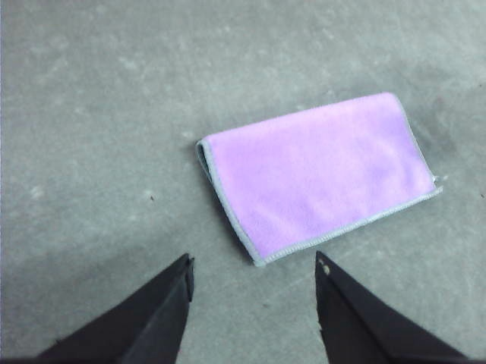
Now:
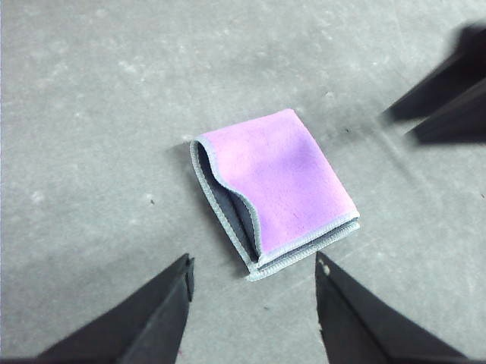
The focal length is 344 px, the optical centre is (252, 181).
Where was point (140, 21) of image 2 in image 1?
[141, 18]
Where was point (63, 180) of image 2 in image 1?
[62, 176]
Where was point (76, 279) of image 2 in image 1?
[75, 275]
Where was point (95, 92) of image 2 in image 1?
[95, 88]
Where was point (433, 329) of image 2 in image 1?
[432, 328]
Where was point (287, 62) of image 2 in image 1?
[288, 60]
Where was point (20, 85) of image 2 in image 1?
[20, 80]
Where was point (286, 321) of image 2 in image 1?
[285, 318]
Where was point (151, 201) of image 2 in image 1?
[151, 197]
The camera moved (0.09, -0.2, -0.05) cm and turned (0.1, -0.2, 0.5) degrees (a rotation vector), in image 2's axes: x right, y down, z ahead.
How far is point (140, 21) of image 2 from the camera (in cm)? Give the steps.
Same point in image 1: (141, 18)
Lens distortion: small
Without the rotation = (141, 18) rotated by (-0.1, 0.2, -0.5) degrees = (141, 20)
Parallax in x = 141 − 140 = 1 px, too small to triangulate
Depth ≈ 36.5 cm
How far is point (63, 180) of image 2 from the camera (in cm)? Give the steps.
Same point in image 1: (62, 176)
Lens distortion: small
Without the rotation = (62, 176) rotated by (-0.1, 0.2, -0.5) degrees = (64, 178)
Parallax in y = 178 − 180 = -2 px, too small to triangulate
Depth ≈ 26.9 cm
